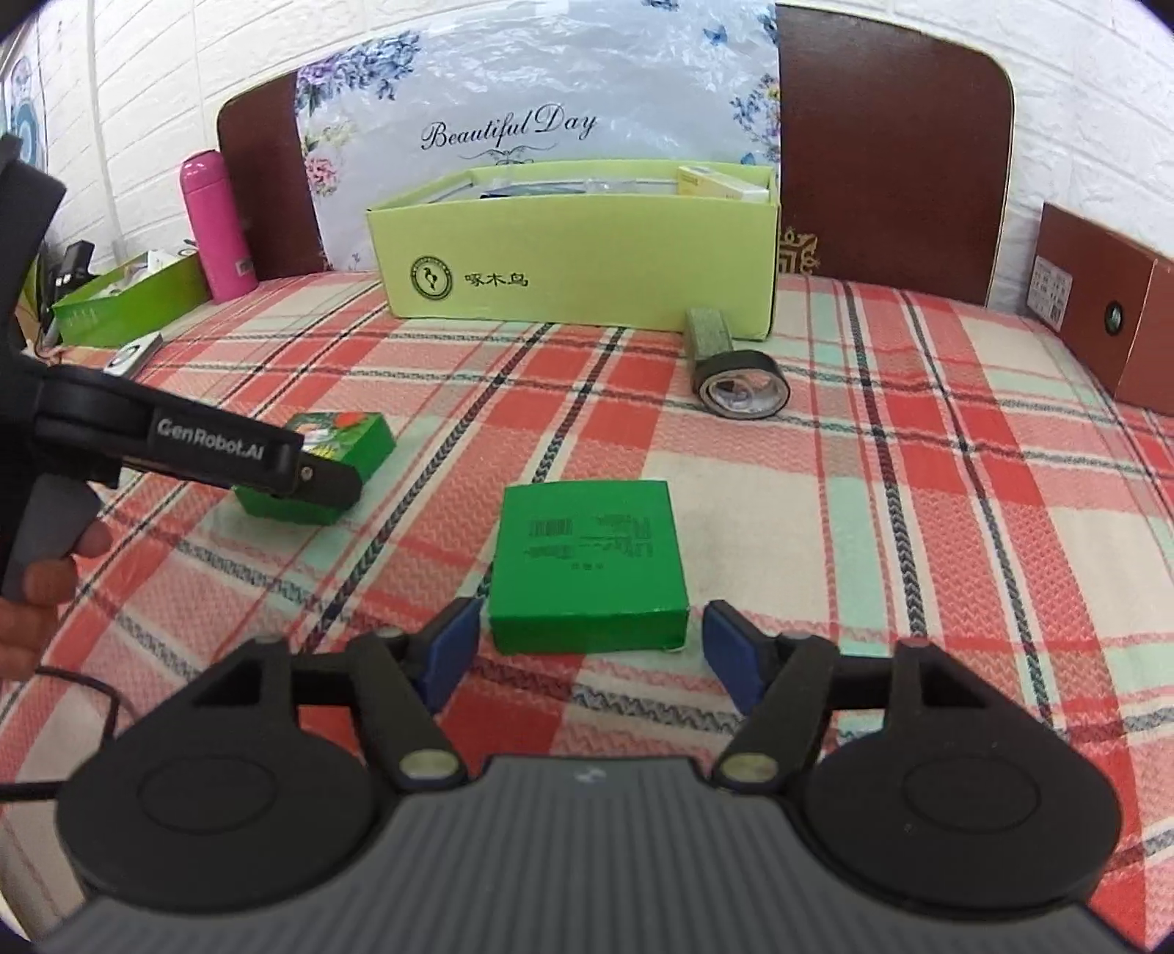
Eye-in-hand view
how wide would u say the plain green box at pixel [591, 566] is 5.9 centimeters
i need the depth for the light green open carton at pixel [580, 265] 32.3 centimeters
Is the small olive box at pixel [709, 331] or the pink bottle at pixel [217, 224] the nearer one? the small olive box
